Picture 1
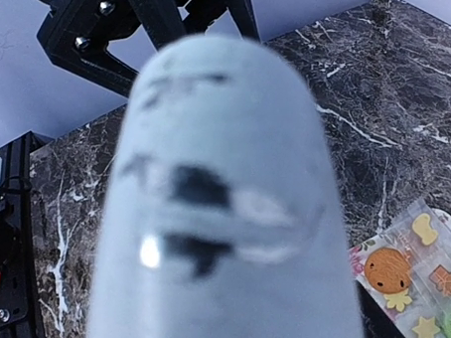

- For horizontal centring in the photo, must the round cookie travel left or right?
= left
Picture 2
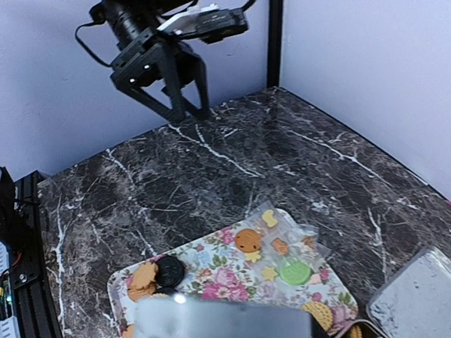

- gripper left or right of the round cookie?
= left
